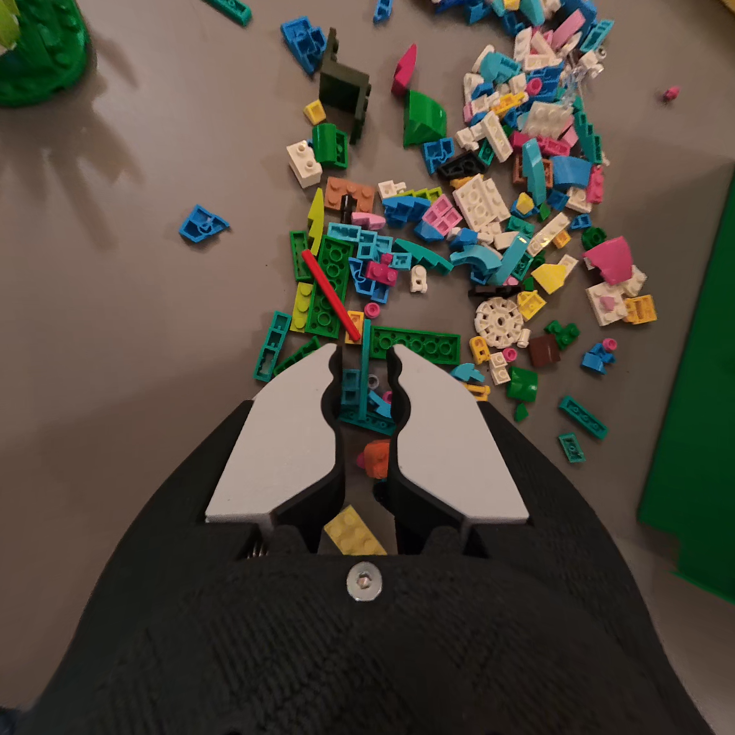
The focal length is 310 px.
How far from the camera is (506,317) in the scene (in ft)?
0.55

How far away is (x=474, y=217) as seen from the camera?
6.59 inches

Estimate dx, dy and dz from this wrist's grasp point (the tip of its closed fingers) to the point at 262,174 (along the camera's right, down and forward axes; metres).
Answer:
(-0.051, -0.086, 0.006)

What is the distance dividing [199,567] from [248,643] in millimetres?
18

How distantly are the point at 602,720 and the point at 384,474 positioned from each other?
103 millimetres

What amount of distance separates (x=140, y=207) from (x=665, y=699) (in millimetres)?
207

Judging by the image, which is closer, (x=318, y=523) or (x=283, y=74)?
(x=318, y=523)

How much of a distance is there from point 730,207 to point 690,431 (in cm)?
16.2

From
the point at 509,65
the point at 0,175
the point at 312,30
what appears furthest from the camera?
the point at 509,65

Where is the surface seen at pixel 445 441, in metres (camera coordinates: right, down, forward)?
(0.020, 0.019, 0.081)

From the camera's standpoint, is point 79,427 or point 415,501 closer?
point 415,501

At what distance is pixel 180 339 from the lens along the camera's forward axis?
13.8 centimetres

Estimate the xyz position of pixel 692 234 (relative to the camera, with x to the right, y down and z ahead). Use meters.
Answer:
(0.218, -0.089, 0.207)

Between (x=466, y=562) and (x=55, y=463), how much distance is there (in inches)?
6.36

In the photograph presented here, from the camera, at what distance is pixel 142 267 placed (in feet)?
0.45

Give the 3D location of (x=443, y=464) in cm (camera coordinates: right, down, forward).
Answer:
(1.8, 2.3, 7.4)

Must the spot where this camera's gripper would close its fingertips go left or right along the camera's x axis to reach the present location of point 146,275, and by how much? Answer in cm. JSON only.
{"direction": "left", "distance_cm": 9.8}

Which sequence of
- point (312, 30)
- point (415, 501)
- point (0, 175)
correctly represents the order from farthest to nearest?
point (312, 30) → point (0, 175) → point (415, 501)

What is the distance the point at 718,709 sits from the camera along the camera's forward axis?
0.19 meters

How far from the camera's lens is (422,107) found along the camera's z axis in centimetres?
16.1

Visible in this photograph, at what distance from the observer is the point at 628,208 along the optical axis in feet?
0.65

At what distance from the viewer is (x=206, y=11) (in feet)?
0.49

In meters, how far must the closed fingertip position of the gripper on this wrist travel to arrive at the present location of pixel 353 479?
0.06

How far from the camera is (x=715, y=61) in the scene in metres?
0.22

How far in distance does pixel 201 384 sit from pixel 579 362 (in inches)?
8.06

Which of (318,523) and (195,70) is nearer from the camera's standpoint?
(318,523)

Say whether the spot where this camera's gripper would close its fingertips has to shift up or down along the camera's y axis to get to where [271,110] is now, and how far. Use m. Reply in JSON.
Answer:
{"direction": "up", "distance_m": 0.120}
